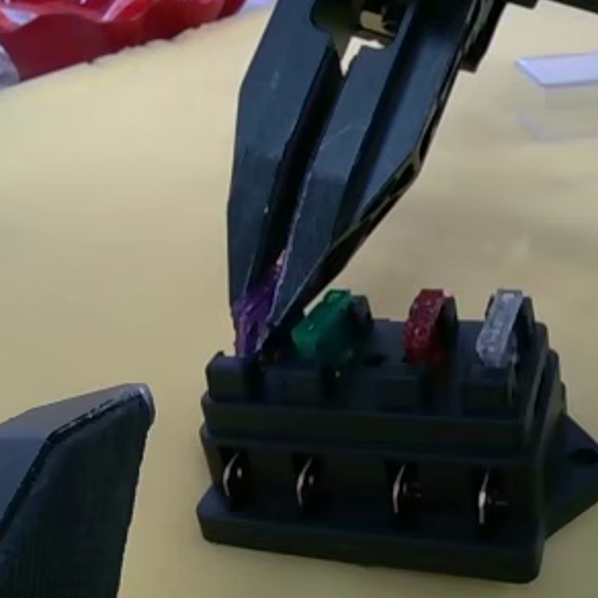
In the camera view, does sliding the green fuse at pixel (328, 332) away from the red fuse at pixel (433, 318) mean moving it right or left? -> left
To approach the red fuse at pixel (433, 318) from the side away from the green fuse at pixel (328, 332), do I come in from the right or left, in the camera view? -> right
If you wanted to hide one of these under the other, which would go on top, the small black fuse box at pixel (414, 445) or the green fuse at pixel (328, 332)? -> the small black fuse box
When sorting by increasing size, is it an error if the green fuse at pixel (328, 332) comes earlier than the small black fuse box at pixel (414, 445)? -> no
